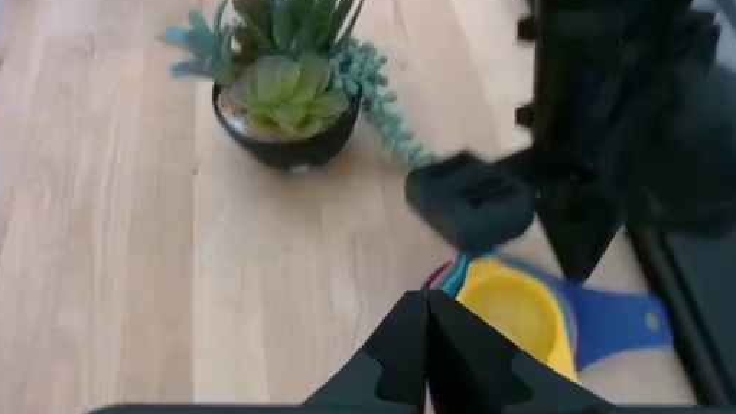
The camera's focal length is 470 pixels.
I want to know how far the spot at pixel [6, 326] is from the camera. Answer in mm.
313

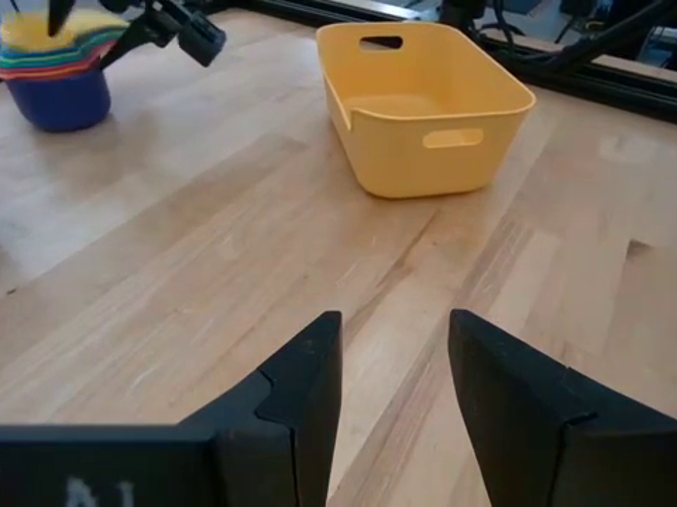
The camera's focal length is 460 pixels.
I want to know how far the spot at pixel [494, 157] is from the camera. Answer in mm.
352

